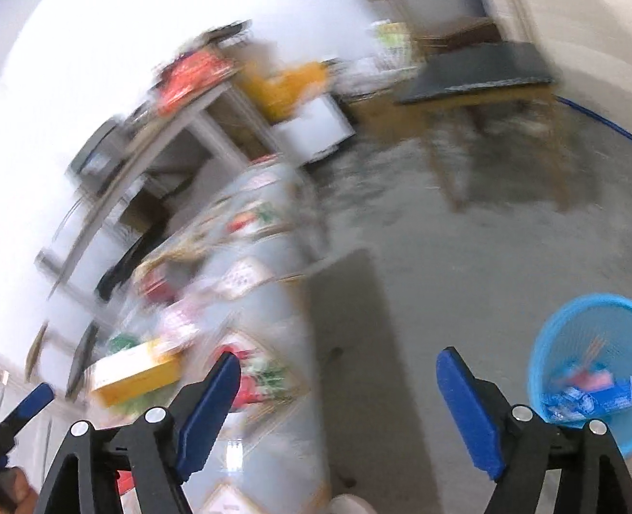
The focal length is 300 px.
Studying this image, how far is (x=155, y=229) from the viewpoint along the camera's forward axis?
53.98 inches

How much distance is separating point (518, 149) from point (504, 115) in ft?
0.929

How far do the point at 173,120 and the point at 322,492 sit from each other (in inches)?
35.12

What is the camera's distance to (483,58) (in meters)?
0.561

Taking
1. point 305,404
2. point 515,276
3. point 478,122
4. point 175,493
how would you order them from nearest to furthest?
point 175,493
point 305,404
point 515,276
point 478,122

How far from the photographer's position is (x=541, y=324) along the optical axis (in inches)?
19.73

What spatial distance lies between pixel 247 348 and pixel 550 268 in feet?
2.292

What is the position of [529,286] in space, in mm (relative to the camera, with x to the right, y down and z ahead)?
(507, 61, 572)

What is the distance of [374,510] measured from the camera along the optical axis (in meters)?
0.442

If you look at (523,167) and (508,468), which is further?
(523,167)

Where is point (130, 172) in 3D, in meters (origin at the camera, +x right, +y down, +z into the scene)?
(-0.594, -0.277, 0.789)

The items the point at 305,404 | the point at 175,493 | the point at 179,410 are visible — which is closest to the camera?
the point at 175,493

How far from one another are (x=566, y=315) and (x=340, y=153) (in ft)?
4.831

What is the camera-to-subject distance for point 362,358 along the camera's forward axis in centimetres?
73.7

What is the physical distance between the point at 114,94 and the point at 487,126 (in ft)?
8.051

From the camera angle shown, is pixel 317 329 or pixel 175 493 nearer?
pixel 175 493

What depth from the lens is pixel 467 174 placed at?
36.37 inches

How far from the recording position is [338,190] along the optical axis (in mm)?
1351

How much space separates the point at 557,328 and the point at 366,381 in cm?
48.1

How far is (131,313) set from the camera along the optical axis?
0.632 metres

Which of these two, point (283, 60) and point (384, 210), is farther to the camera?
point (283, 60)

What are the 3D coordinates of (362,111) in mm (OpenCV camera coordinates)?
(199, -671, 1231)

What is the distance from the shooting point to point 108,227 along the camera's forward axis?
5.017 feet
